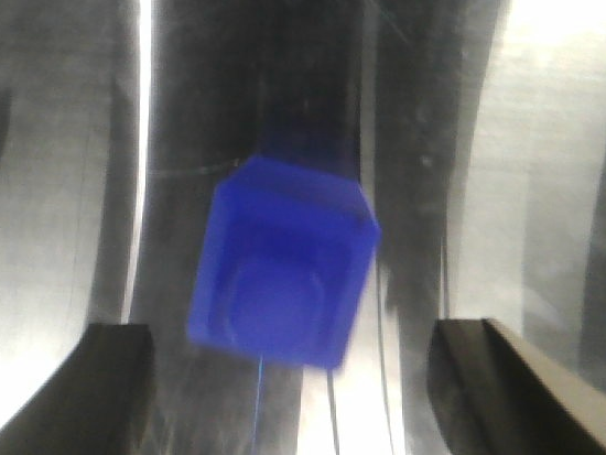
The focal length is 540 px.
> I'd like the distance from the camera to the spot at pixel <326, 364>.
Maybe 6.1 inches.
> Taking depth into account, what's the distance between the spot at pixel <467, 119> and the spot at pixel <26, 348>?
Straight line: 8.0 inches.
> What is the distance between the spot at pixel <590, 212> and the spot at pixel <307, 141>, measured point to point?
They're about 4.4 inches apart.
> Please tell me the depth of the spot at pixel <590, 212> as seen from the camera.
I'd estimate 8.5 inches.
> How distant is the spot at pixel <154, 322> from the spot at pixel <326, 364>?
They're about 3.9 inches apart.
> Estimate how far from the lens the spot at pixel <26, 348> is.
Around 9.1 inches.
